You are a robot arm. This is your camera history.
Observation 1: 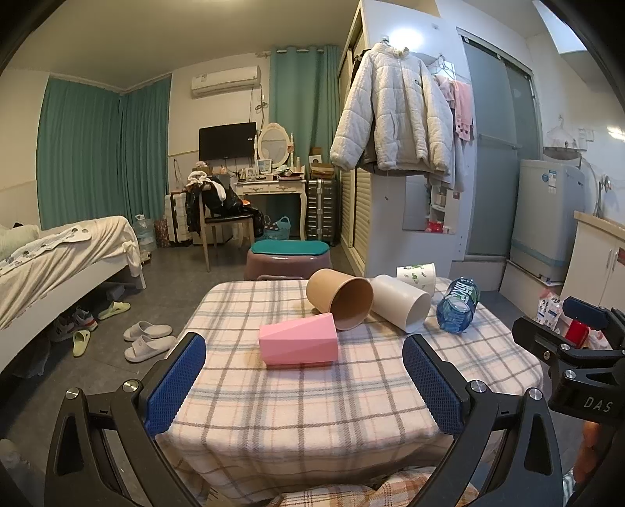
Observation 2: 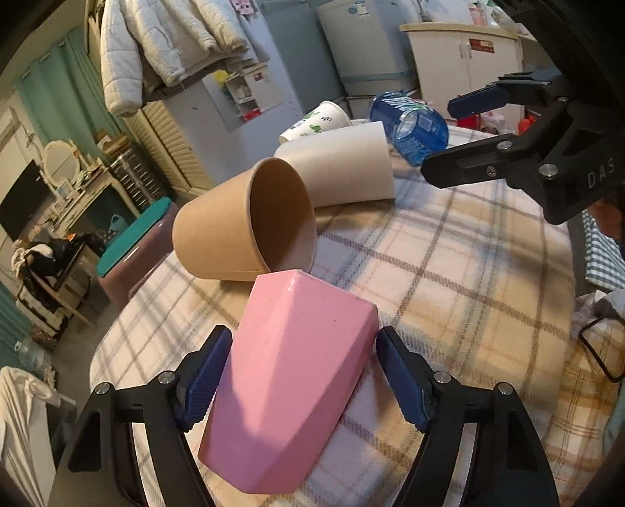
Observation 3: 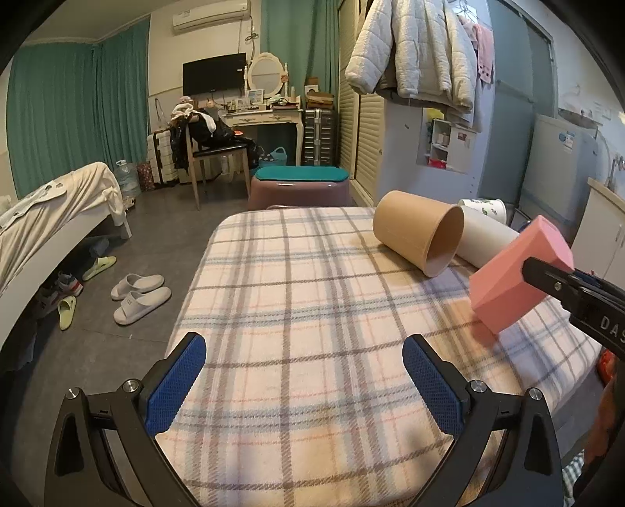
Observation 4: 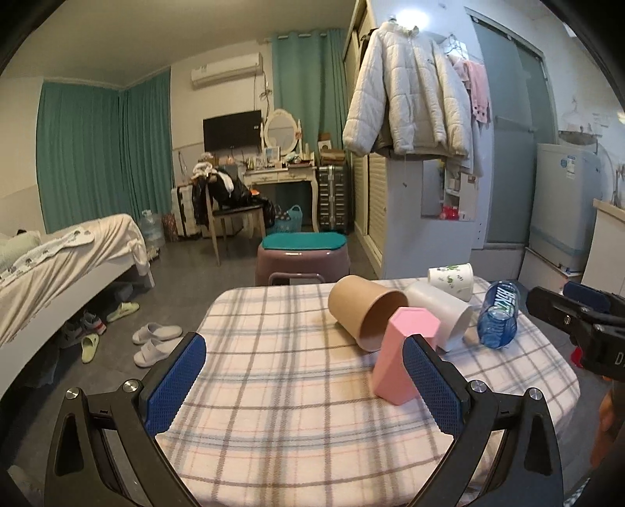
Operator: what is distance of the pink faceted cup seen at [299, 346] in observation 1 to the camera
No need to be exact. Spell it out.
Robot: twenty-eight centimetres
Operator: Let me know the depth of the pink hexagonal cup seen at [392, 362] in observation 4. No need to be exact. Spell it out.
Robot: twenty-one centimetres
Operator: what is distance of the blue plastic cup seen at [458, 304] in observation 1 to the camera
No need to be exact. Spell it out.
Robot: thirty-two centimetres
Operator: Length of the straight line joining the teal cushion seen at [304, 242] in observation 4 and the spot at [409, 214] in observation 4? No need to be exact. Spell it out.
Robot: sixty-nine centimetres
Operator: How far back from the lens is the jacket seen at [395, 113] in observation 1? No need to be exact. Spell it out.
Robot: ninety-three centimetres
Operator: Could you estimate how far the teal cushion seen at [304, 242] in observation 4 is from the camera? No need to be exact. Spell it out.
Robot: eighty-six centimetres
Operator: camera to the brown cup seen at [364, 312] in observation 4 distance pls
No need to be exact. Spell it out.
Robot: twenty-seven centimetres
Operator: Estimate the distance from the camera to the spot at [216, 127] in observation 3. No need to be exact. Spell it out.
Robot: one hundred forty-five centimetres
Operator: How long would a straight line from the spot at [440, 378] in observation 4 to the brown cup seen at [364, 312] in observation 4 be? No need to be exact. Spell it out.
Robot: twenty centimetres
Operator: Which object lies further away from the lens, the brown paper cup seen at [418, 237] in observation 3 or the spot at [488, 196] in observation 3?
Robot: the spot at [488, 196] in observation 3
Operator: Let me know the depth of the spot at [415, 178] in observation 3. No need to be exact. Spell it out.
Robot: one hundred sixteen centimetres
